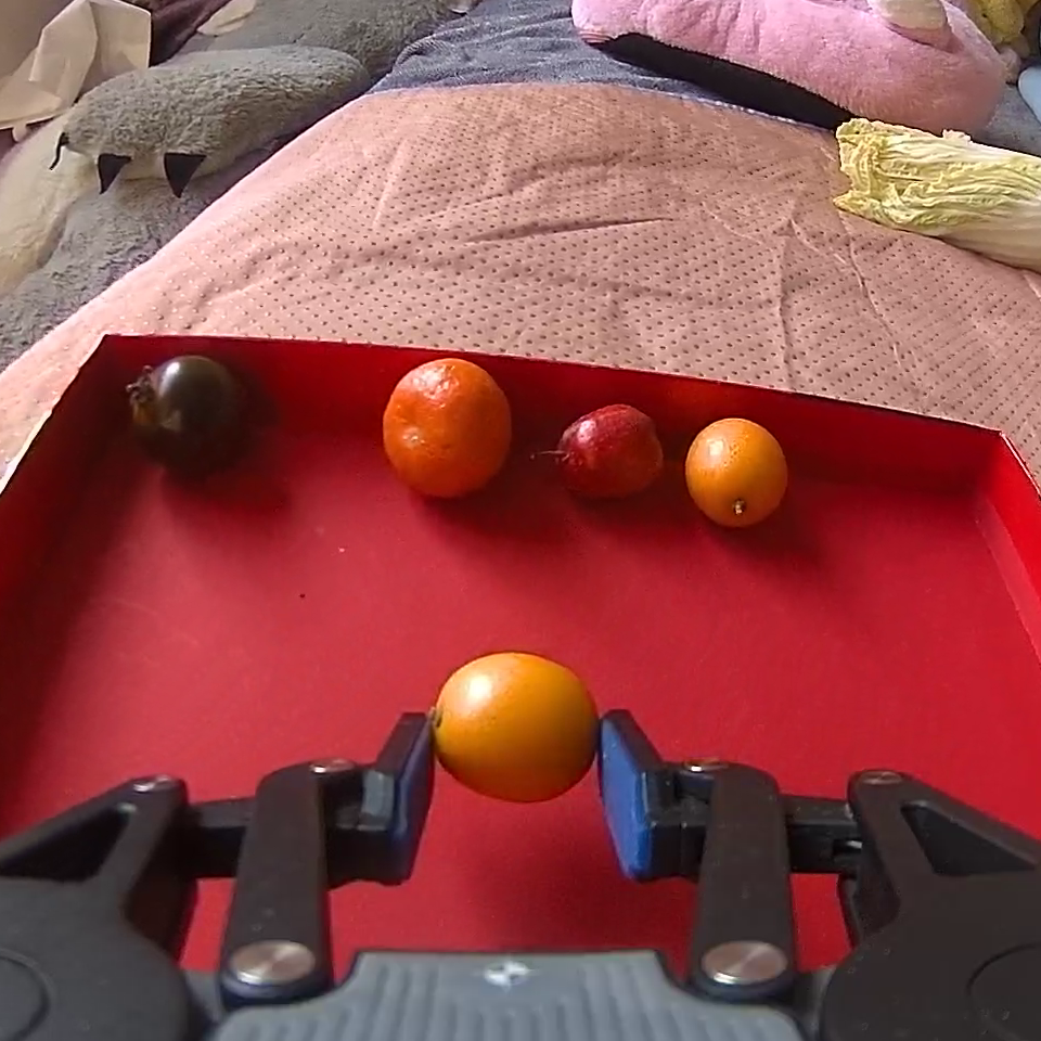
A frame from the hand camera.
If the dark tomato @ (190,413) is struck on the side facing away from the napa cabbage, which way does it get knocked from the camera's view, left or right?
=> right
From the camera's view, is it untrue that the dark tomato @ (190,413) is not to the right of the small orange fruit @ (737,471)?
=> no
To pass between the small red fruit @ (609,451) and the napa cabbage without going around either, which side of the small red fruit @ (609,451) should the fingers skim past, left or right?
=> right
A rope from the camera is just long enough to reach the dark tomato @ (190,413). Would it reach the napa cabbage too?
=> no
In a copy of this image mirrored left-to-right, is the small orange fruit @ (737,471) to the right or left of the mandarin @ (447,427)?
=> left
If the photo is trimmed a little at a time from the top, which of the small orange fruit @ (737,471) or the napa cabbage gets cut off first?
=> the napa cabbage
